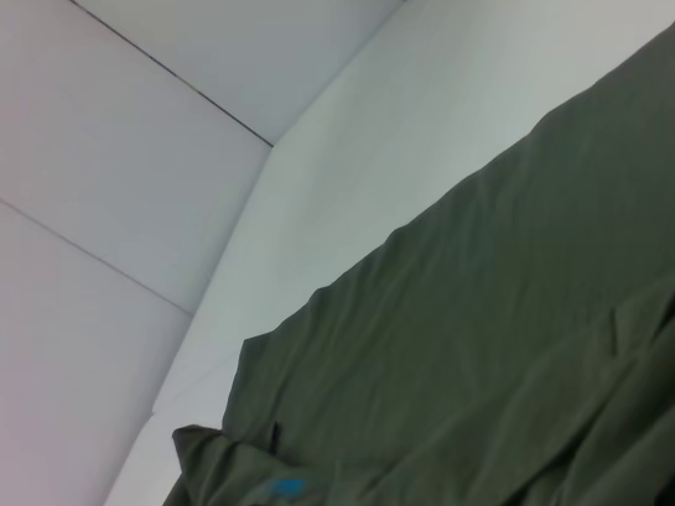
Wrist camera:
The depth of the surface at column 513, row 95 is 23.2 inches.
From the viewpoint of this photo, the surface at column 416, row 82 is 33.2 inches away.
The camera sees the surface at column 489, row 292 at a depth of 17.3 inches.
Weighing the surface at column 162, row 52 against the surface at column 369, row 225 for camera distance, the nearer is the surface at column 369, row 225.
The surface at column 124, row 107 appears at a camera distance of 50.5 inches.
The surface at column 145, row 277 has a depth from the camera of 46.8 inches.
